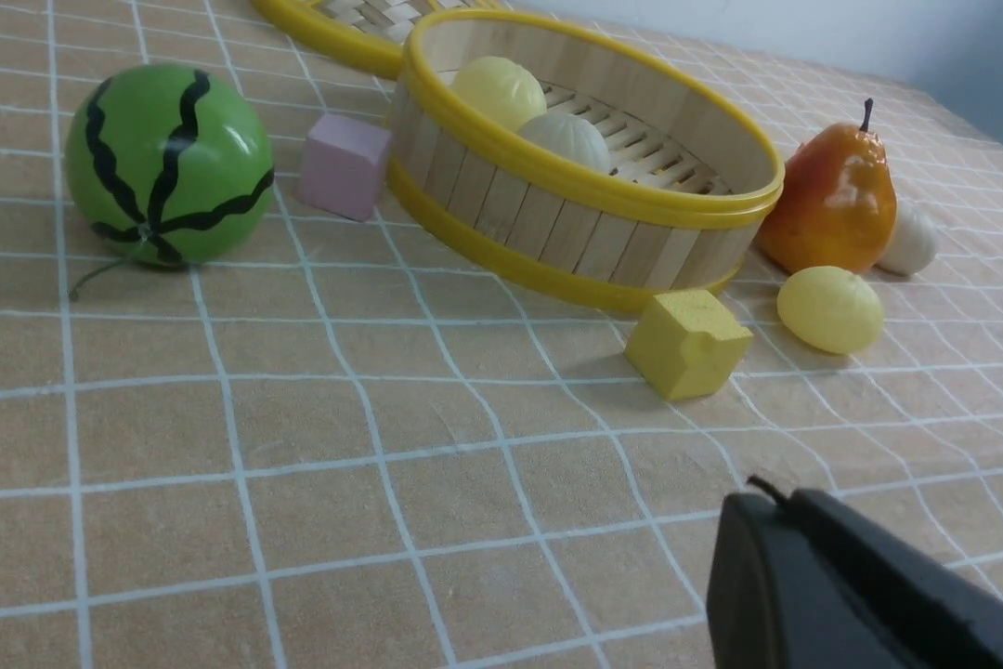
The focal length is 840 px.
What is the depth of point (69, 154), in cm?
29.2
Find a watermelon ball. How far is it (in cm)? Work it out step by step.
Location: (170, 165)
Endpoints: (122, 72), (215, 256)
Apparent span = √((215 - 122)² + (256 - 72)²) = 206 px
Real span ≈ 7.1 cm
Depth = focal length · real span / apparent span = 840 · 7.1 / 206 = 29.0 cm
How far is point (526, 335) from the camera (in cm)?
37.5
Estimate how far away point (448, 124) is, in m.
0.390
